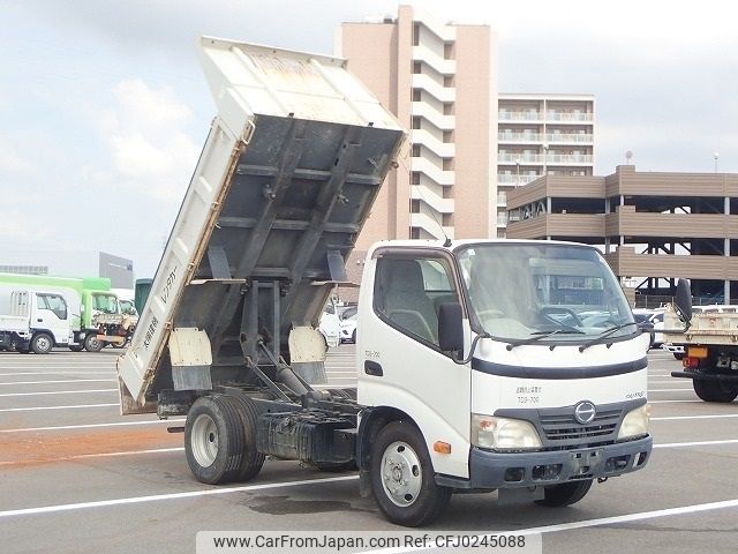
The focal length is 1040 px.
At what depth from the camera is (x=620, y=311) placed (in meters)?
8.36

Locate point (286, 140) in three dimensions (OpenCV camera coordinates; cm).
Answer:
(-77, -128, 977)

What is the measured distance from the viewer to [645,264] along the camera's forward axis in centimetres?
7375

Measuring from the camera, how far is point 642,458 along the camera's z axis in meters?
8.23

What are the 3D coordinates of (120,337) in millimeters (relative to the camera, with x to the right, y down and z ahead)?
(-9226, 2248, 38781)

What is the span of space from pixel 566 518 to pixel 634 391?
1.28 metres

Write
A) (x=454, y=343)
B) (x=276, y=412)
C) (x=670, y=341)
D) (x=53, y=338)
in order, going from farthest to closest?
(x=53, y=338)
(x=670, y=341)
(x=276, y=412)
(x=454, y=343)

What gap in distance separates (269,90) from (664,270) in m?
67.3

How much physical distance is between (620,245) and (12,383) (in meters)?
57.7

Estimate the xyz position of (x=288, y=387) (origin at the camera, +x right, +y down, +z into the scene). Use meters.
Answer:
(-0.85, 1.17, 11.08)

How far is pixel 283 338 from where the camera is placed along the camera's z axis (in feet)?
38.2

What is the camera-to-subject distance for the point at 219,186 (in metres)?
9.86

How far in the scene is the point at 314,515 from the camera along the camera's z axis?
8.69m

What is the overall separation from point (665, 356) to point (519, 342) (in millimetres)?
31085

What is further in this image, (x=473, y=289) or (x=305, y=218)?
(x=305, y=218)

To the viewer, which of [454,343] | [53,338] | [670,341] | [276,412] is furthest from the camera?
[53,338]

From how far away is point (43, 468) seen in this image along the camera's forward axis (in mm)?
11398

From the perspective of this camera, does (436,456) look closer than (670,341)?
Yes

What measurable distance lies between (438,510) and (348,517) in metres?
0.95

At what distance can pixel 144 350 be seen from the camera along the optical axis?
11.1 m

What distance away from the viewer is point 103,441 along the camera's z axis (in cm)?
1364

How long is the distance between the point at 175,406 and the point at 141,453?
1.67m

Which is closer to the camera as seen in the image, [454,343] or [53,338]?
[454,343]
